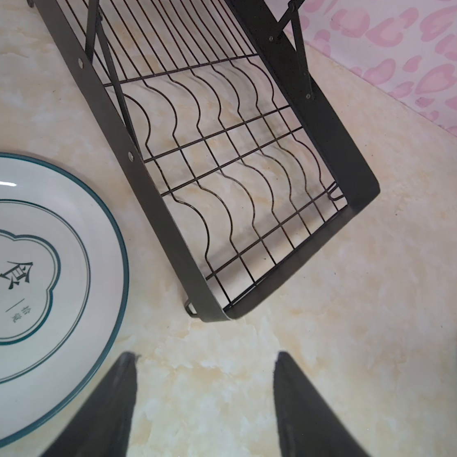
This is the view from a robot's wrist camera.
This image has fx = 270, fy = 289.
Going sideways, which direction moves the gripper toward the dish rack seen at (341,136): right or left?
right
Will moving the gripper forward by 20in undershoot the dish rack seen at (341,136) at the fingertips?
no
